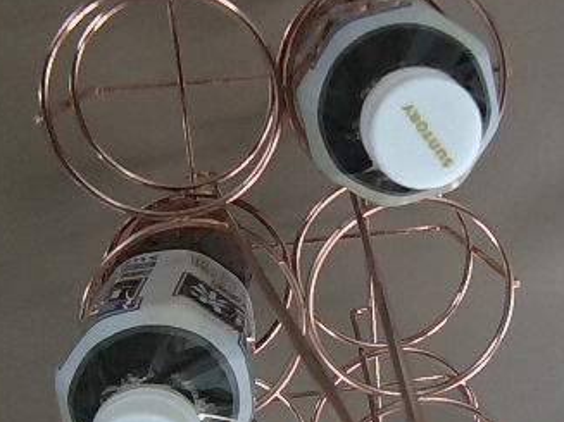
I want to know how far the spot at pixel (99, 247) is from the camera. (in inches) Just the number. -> 19.5
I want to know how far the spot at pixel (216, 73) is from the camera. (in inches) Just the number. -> 18.1
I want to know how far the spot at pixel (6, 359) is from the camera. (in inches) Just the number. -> 20.4
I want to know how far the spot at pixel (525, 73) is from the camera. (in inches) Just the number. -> 18.9
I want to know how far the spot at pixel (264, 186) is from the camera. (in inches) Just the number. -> 19.1
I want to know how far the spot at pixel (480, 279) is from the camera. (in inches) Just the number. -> 20.9
